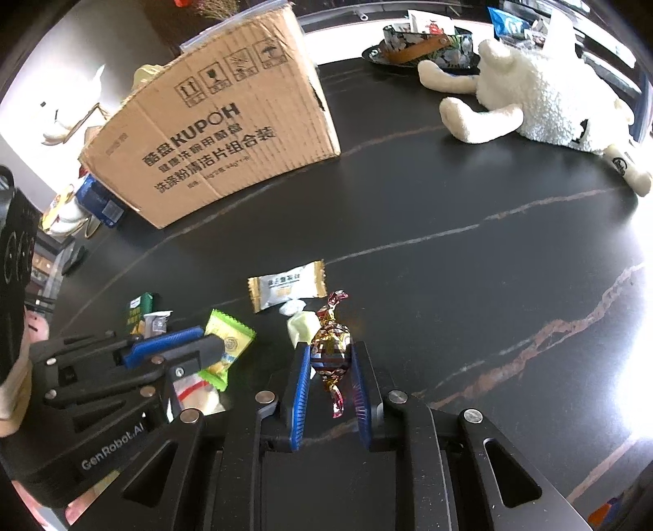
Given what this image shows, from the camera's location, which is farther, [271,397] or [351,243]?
[351,243]

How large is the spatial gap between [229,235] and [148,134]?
0.12 m

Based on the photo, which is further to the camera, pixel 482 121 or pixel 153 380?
pixel 482 121

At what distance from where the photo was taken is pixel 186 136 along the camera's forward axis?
0.518ft

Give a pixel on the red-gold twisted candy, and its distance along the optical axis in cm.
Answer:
(329, 346), 11.8 cm

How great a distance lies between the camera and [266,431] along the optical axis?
0.216 ft

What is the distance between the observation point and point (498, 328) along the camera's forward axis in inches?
5.05

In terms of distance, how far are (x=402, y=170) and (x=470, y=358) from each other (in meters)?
0.16

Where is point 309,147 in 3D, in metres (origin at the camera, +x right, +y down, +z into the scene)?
(-0.019, -0.119, 0.202)

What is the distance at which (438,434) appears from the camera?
0.06 metres

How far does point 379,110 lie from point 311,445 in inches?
12.86

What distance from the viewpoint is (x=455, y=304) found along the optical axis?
0.467 feet

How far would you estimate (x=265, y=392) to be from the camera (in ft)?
0.26

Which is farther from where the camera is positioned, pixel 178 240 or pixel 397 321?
pixel 178 240

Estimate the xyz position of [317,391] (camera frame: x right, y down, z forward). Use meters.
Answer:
(-0.008, 0.068, 0.144)

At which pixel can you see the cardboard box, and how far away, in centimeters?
(229, 135), 17.1 centimeters

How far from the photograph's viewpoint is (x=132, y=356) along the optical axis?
0.10m

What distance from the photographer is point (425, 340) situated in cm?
13.9

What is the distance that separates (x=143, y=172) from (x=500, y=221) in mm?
312
